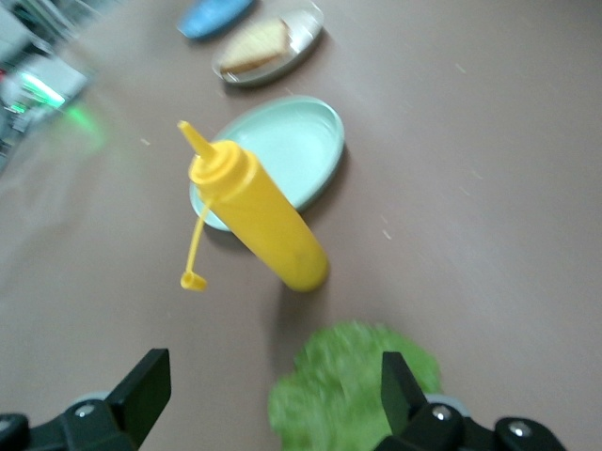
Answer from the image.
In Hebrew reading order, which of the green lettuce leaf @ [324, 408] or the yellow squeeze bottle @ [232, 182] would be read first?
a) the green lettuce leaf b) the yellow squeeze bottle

a) the green lettuce leaf

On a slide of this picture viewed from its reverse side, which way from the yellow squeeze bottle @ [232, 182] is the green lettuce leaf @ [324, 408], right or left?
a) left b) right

a) left

